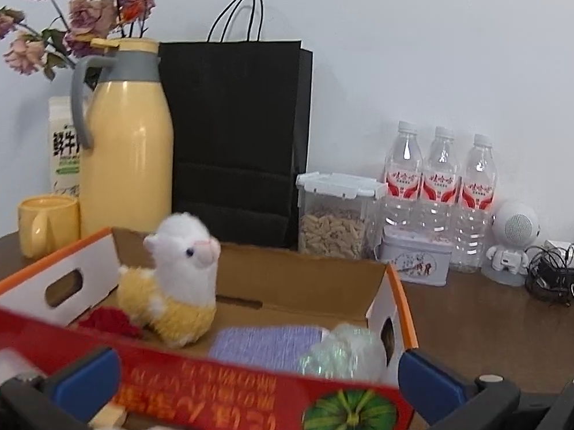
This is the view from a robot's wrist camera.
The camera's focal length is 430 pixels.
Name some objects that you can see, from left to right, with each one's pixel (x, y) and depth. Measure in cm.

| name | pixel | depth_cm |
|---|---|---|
| yellow mug | [48, 223] | 52.7 |
| yellow thermos jug | [125, 134] | 53.5 |
| alpaca plush toy | [176, 298] | 36.1 |
| black paper bag | [240, 111] | 62.4 |
| purple folded cloth | [275, 348] | 36.6 |
| clear plastic food container | [339, 213] | 59.9 |
| clear plastic bottle | [403, 164] | 64.1 |
| clear plastic bottle | [440, 179] | 62.7 |
| clear plastic bottle | [472, 217] | 62.0 |
| white small fan | [515, 225] | 59.0 |

